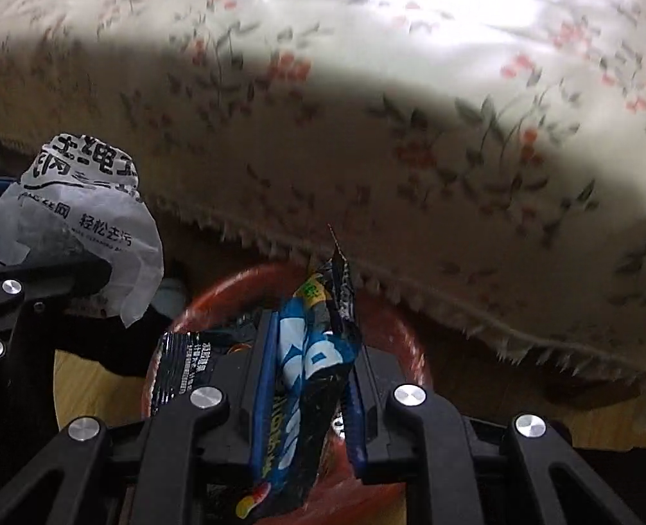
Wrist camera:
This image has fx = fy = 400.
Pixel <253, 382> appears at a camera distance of 8.4 cm.
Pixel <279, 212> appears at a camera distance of 35.1 cm.
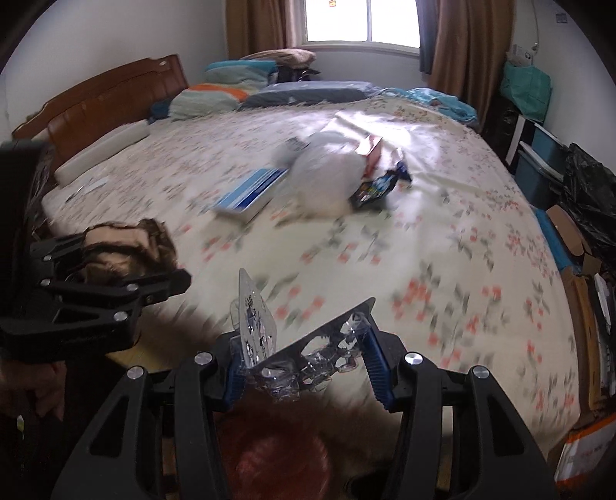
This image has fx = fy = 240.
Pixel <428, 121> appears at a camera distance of 66.8 cm.
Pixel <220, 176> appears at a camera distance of 43.7 cm.
